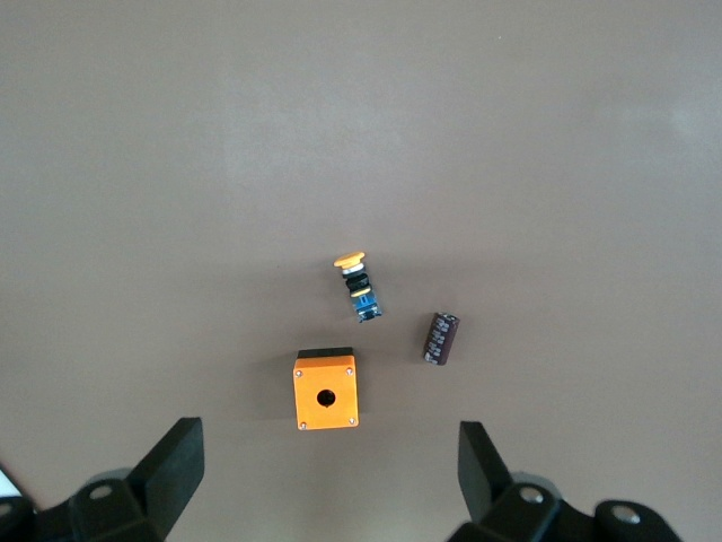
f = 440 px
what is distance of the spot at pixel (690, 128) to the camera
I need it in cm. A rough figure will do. Roughly 54 centimetres
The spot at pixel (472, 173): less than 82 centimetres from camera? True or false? True
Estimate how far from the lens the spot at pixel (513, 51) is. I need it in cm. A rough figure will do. Roughly 51 centimetres
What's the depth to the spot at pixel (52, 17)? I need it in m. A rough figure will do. Roughly 0.48 metres
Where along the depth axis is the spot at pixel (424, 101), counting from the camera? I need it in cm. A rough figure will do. Roughly 51 centimetres
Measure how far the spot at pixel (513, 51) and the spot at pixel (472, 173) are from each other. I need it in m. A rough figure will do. Roughly 0.15 metres
